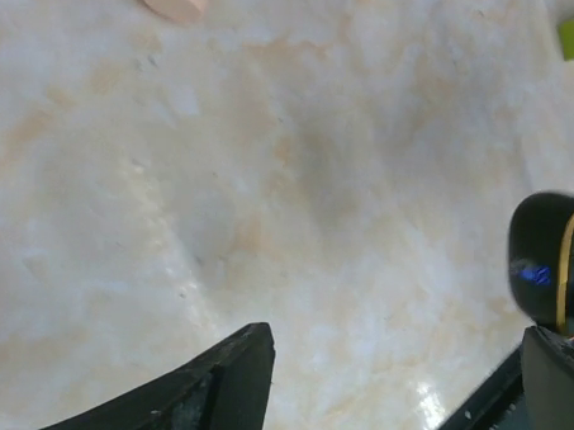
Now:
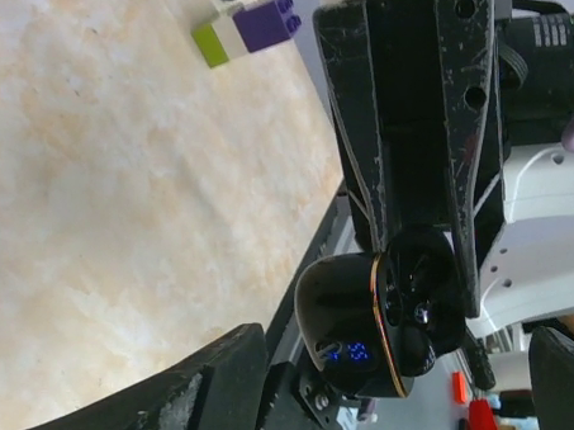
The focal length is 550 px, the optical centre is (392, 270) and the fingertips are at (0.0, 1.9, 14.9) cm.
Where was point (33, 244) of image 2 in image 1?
[392, 176]
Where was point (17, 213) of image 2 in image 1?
[388, 149]
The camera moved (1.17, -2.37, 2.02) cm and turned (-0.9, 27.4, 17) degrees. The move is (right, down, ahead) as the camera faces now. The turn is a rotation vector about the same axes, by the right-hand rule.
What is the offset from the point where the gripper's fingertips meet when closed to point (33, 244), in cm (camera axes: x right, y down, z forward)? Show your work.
In image 1: (392, 176)
Lens distortion: small
With the camera's turn undone = (392, 176) rotated by (0.9, -27.4, -17) degrees = (75, 201)
Shift in y = 201 - 244 = -43 px
Pixels from centre = 201 - 270 = -69 px
Depth = (focal length * move down - pixels from centre * move ahead) / shift = (550 * (-2.37) - (-69) * 2.02) / (-43) = (-1303.5 - (-139.38)) / (-43) = -1164.12 / (-43) = 27.1 cm
Right of the camera: about -18.0 cm
Down from the camera: about -1.3 cm
From the fingertips = (right, down, depth) - fingertips = (-18.0, -1.3, 27.1) - (0.0, 1.9, 14.9) = (-18.0, -3.2, 12.2) cm
Between the fingers? no
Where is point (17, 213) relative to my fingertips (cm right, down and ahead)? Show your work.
In image 1: (388, 149)
Lens distortion: too large to triangulate
Estimated depth: about 27.2 cm
Right of the camera: about -18.8 cm
Down from the camera: about -2.8 cm
From the fingertips = (right, down, depth) - fingertips = (-18.8, -2.8, 27.2) - (0.0, 1.9, 14.9) = (-18.8, -4.7, 12.3) cm
Between the fingers? no
